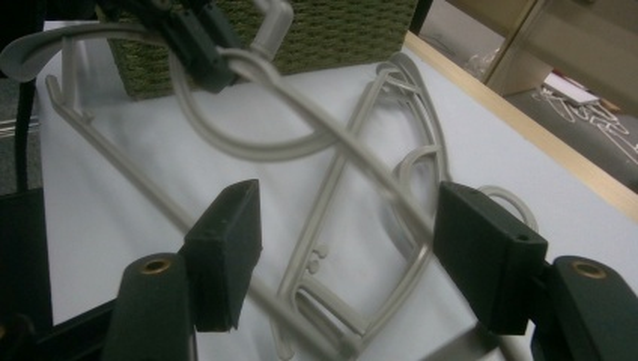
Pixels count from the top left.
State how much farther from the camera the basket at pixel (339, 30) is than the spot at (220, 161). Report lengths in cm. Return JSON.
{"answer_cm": 10.7}

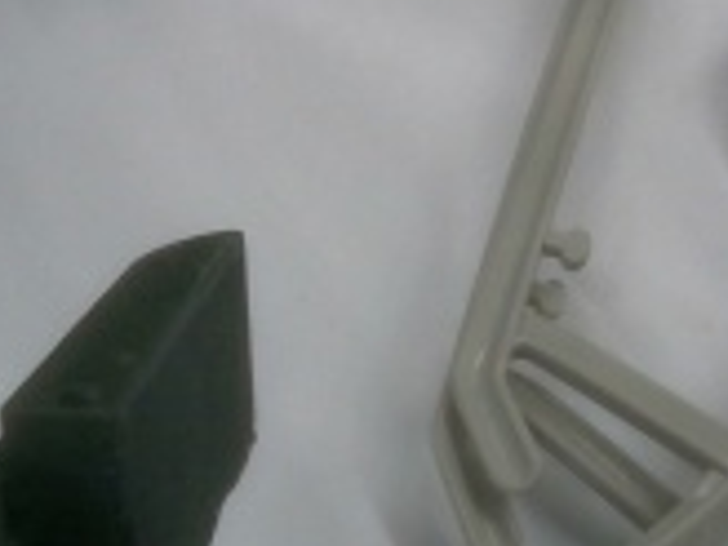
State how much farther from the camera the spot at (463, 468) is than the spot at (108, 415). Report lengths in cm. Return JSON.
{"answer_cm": 11.2}

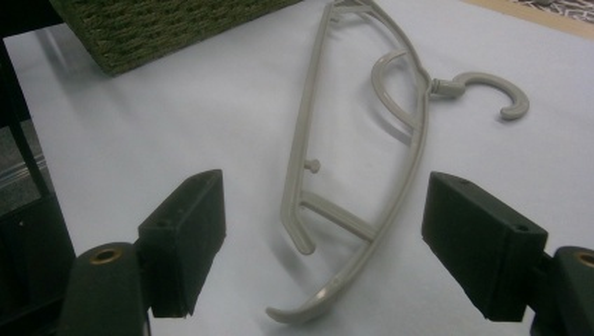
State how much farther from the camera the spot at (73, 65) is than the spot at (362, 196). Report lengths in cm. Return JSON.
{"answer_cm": 13.5}

